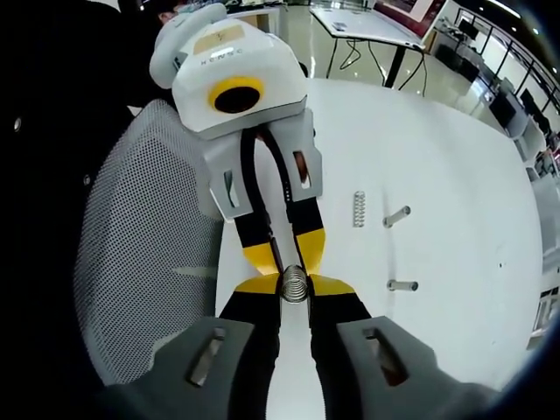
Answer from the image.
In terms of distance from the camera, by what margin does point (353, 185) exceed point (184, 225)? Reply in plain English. Seen from the camera, point (353, 185) lies further off than point (184, 225) by about 5.4 centimetres.
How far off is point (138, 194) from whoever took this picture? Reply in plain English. Relative to the camera, point (138, 194) sits at a depth of 16.5 centimetres.
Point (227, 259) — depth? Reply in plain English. The distance from the camera to point (227, 259) is 24.2 centimetres.
